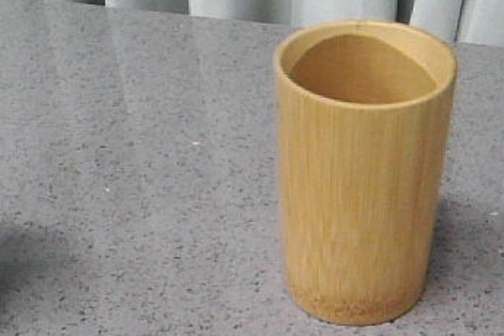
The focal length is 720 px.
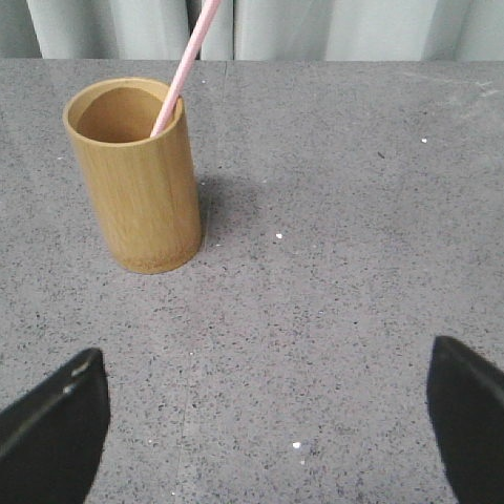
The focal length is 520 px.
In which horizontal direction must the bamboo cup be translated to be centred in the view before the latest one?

Left.

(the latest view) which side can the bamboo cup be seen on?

Left.

